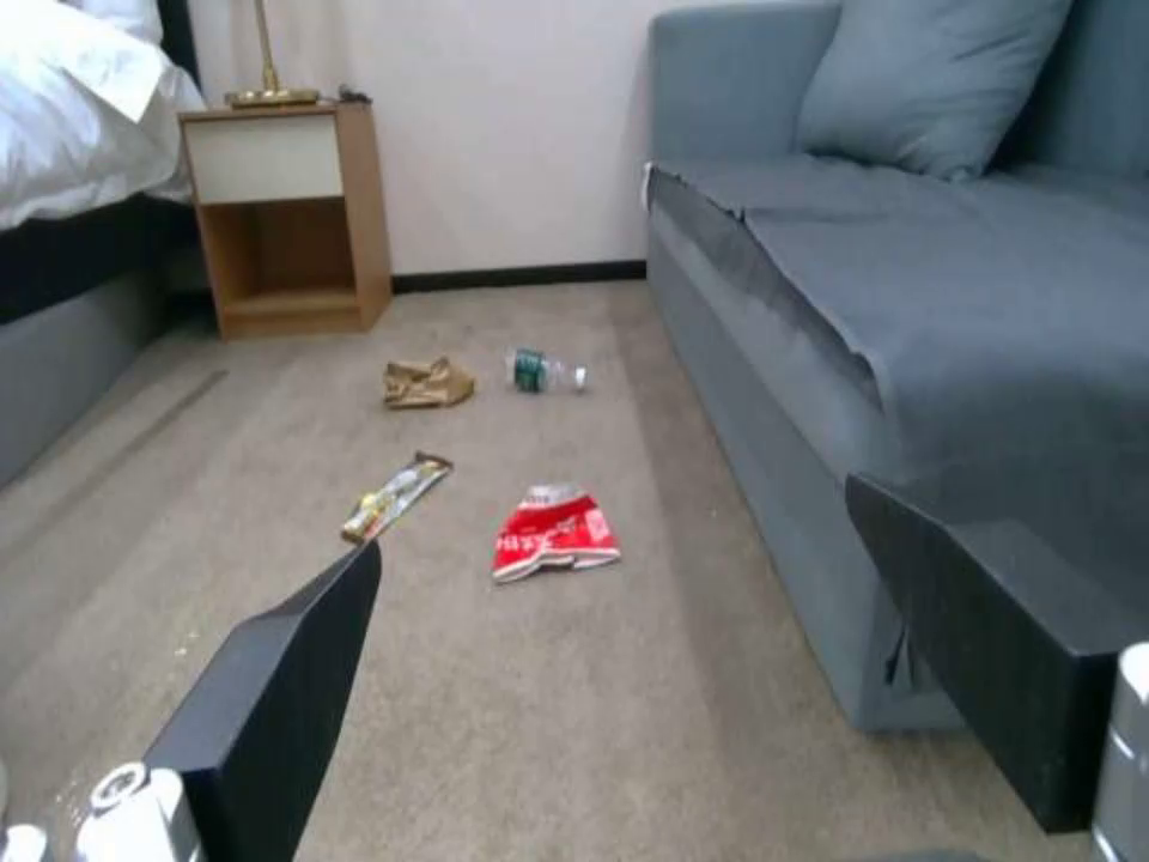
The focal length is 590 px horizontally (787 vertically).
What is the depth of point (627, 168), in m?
1.773
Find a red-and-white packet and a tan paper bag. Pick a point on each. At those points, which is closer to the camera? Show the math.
Red-and-white packet: pixel (557, 546), depth ≈ 76.3 cm
Tan paper bag: pixel (427, 382), depth ≈ 116.4 cm
Compare the depths: 76.3 < 116.4
Closer to the camera: red-and-white packet
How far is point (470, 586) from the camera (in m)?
0.737
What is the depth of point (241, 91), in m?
1.668
